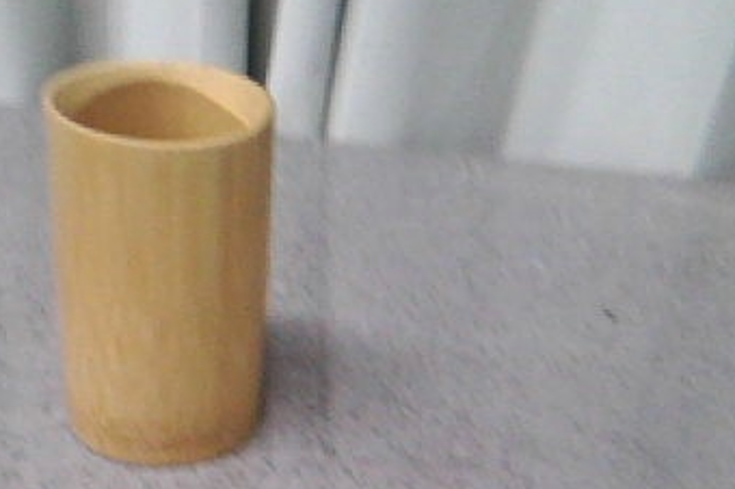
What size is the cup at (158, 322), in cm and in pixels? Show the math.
Real size ≈ 14.8 cm
Endpoints: (158, 63), (158, 464)
Size in pixels = 464 - 63 = 401 px
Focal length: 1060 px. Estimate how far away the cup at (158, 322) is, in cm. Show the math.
Distance from the camera = focal length · real size / size in pixels = 1060 · 14.8 / 401 = 39.1 cm
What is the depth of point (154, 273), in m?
0.356
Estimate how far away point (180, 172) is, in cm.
33.9
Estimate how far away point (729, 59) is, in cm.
62.3
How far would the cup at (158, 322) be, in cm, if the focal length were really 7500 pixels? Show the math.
Distance from the camera = focal length · real size / size in pixels = 7500 · 14.8 / 401 = 276.8 cm
